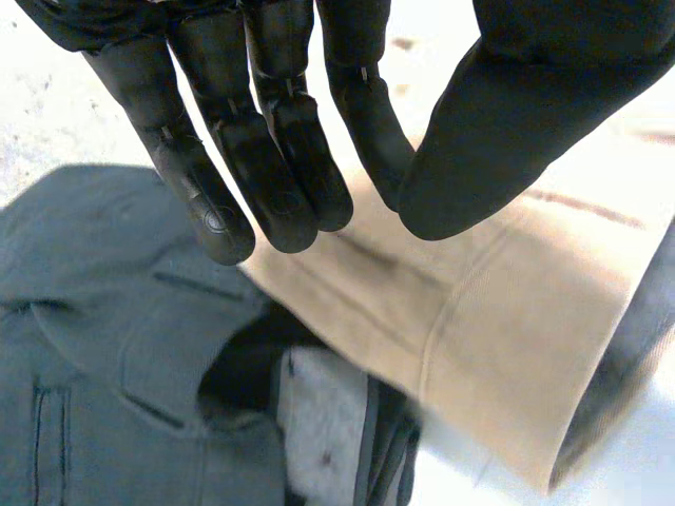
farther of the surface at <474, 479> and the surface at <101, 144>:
surface at <101, 144>
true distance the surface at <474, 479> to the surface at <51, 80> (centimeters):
60.7
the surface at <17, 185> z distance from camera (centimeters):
50.0
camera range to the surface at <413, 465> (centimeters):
16.8
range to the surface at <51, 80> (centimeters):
49.9
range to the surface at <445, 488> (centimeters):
15.7
